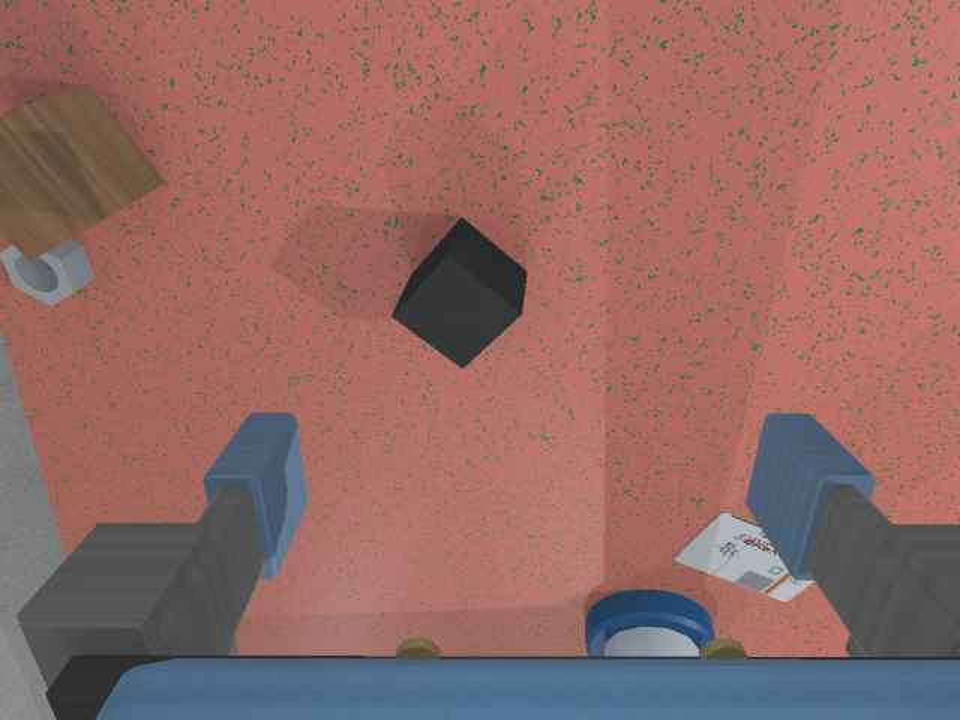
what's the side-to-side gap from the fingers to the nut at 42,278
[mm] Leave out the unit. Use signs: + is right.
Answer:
-237
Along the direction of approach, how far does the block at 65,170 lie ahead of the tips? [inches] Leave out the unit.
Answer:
5.3
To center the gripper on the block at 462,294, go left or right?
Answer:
left
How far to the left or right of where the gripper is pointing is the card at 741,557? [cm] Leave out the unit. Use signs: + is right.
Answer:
+15.5
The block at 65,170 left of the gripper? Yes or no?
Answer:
Yes.
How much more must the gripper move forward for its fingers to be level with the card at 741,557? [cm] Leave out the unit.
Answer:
18.6
